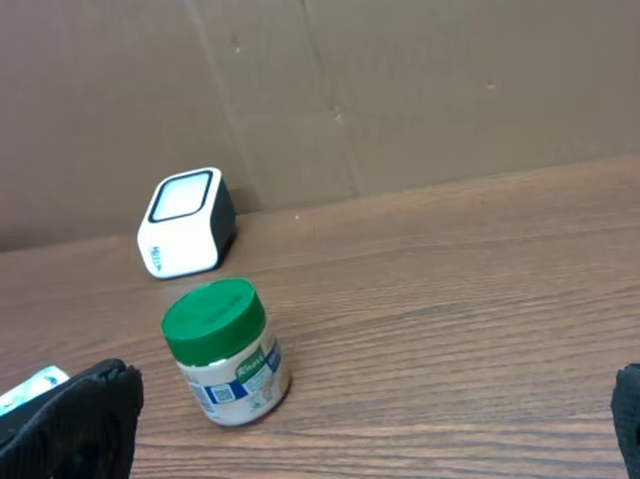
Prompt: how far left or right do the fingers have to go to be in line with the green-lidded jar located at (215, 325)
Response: left 11.0 centimetres

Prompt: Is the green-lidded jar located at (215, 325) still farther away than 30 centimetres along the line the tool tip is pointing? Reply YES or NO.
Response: NO

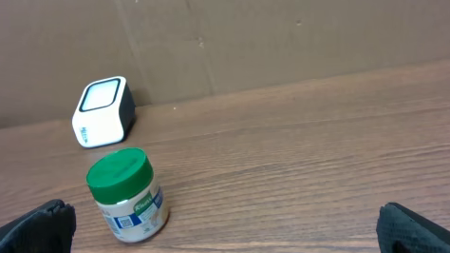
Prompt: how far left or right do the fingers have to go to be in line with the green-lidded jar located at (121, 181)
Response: left 10.9 centimetres

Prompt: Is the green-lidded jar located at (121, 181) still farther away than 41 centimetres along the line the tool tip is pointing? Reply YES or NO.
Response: NO

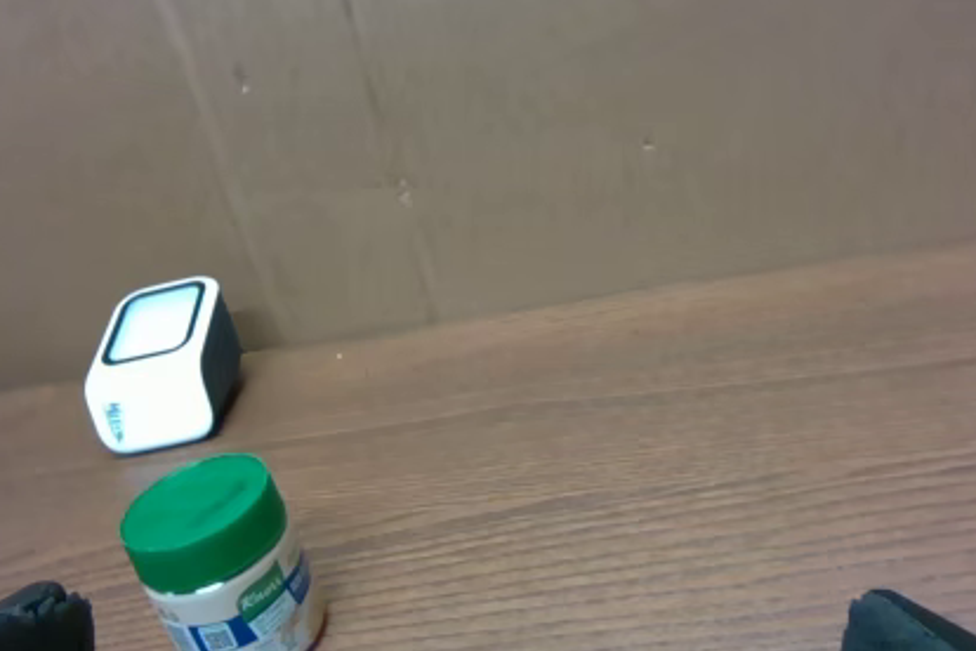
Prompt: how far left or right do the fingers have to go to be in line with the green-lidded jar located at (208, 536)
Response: left 10.9 centimetres

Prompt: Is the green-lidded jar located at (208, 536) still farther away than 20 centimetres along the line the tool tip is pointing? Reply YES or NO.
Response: NO

